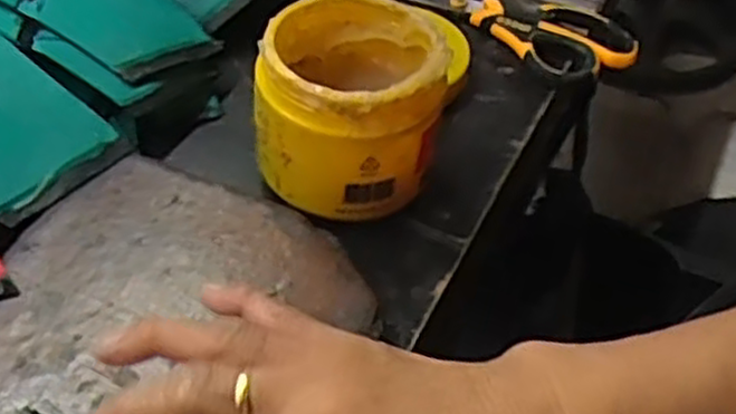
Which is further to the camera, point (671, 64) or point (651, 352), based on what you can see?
point (671, 64)

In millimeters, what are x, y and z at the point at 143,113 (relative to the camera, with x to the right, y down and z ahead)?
(-121, -51, 466)

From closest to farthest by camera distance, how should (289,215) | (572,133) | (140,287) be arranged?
(140,287) → (289,215) → (572,133)

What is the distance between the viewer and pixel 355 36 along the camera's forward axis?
461 mm

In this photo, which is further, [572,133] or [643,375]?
[572,133]

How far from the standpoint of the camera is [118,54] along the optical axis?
1.529ft

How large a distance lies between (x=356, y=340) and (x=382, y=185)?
123mm

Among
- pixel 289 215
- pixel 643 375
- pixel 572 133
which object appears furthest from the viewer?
pixel 572 133

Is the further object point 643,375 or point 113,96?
point 113,96

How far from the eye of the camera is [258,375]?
0.972 feet

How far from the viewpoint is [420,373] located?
30.6cm

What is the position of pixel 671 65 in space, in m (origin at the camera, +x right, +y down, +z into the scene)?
(0.655, -0.306, 1.831)

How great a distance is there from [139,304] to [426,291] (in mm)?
135

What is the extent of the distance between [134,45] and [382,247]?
0.178m

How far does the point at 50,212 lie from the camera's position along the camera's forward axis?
41.6cm

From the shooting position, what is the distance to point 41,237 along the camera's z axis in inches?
15.95

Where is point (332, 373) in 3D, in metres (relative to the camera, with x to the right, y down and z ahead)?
(-0.012, 0.057, 0.297)

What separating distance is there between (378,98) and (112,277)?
0.145m

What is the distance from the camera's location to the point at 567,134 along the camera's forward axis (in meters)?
0.990

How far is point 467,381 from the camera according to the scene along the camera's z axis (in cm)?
30.5

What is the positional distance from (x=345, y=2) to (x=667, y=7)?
1.577m

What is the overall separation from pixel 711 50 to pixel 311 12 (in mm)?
1604

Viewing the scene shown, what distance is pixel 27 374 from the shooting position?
35.4 centimetres
